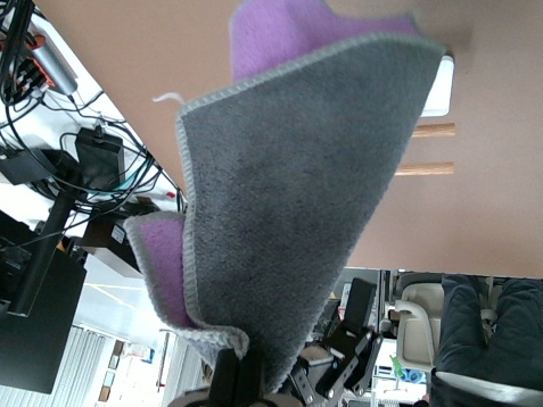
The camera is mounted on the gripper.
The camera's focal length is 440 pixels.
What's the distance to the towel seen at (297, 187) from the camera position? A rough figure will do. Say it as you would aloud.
Seven inches
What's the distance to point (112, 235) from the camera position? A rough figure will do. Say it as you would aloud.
Forty-two inches
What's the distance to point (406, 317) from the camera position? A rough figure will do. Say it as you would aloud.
Seventy-nine inches
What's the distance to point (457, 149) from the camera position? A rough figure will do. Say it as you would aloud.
Twenty-seven inches
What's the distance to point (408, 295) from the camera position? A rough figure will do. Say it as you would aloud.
Eighty-two inches
